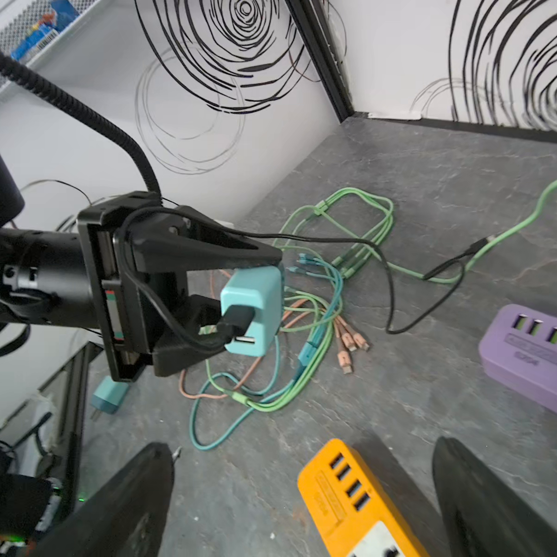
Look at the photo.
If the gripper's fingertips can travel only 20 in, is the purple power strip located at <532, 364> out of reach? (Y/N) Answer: N.
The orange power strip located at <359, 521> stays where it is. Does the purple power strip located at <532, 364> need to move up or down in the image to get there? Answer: Down.
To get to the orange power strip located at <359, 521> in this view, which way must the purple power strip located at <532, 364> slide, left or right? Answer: Left.
